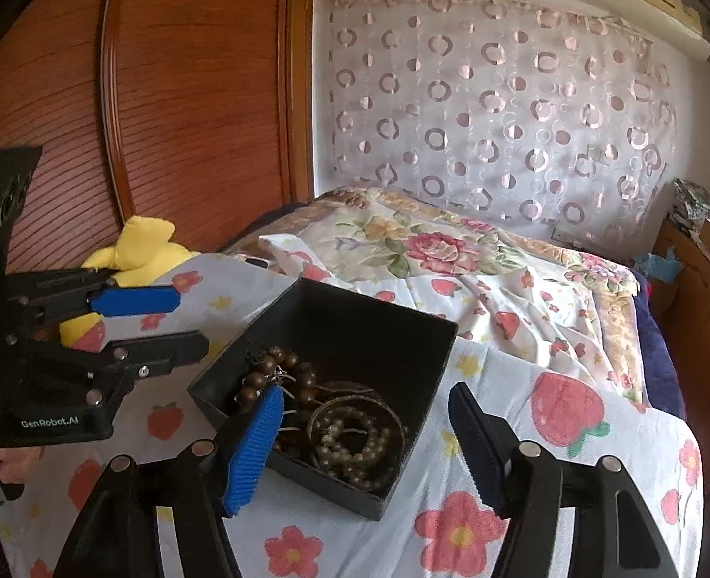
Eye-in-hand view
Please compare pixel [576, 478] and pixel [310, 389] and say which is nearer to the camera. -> pixel [576, 478]
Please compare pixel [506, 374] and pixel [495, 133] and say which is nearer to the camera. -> pixel [506, 374]
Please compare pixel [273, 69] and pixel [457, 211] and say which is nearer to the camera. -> pixel [273, 69]
